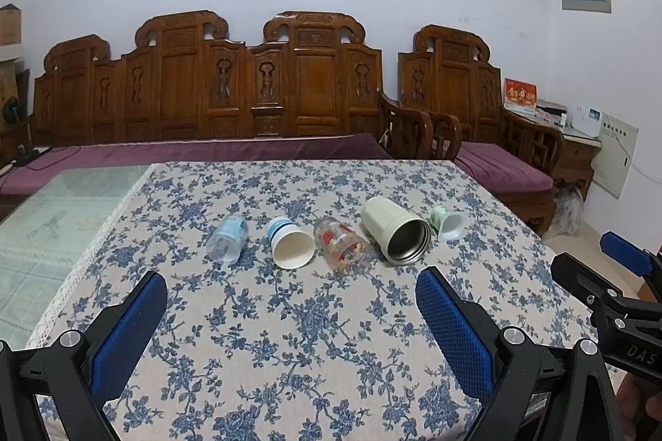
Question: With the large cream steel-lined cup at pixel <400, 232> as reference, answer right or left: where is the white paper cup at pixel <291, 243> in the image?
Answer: left

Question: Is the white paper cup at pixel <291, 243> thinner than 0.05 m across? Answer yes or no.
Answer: no

